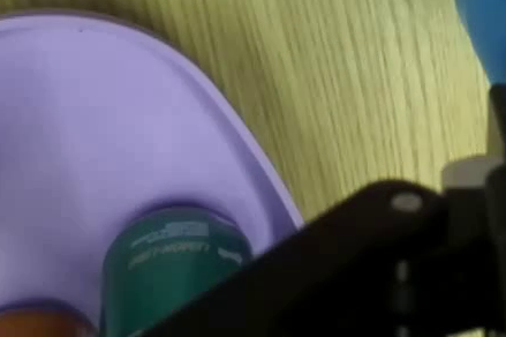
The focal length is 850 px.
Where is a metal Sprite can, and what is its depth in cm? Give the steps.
Position in the image: (166, 269)
Edges: (103, 299), (226, 218)
Size in the image = sqrt((226 - 103)^2 + (299 - 218)^2) = 147 px
Physical size ≈ 5.1 cm
Distance = focal length * physical size / size in the image = 850 * 5.1 / 147 = 29.5 cm
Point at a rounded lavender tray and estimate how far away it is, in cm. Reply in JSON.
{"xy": [87, 96], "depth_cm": 29.4}
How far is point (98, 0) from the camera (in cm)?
28.6
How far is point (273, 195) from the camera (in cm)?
31.1
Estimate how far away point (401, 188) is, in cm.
12.3
